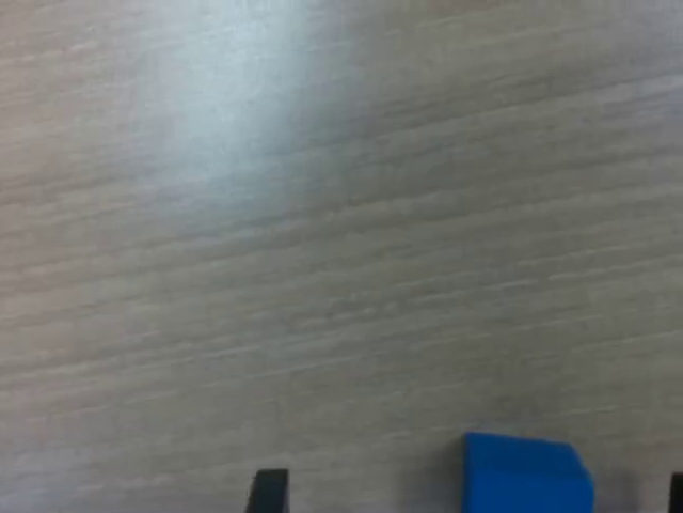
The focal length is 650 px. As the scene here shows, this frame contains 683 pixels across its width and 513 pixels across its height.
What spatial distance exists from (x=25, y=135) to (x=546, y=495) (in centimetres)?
15.7

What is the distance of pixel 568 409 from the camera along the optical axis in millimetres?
163

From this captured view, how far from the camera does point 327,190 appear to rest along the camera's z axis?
168 mm

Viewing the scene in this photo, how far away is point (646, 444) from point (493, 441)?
37 mm

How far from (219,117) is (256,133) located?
1.1 cm

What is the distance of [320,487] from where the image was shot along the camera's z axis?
0.172m

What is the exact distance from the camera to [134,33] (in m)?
0.171

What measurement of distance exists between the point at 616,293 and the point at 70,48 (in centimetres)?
15.3

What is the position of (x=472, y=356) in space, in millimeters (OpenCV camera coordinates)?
(33, 25, 165)

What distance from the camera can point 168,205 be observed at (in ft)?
0.568

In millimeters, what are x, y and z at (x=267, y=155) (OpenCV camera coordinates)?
(-19, -27, 169)

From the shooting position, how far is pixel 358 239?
16.7 cm

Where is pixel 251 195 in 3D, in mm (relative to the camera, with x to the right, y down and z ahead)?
(-23, -17, 170)

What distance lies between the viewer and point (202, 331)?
0.570 ft

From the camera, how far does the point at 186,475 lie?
0.579 feet

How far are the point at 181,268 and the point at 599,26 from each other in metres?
0.120

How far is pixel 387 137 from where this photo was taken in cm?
16.5

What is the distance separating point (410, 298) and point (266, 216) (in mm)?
43
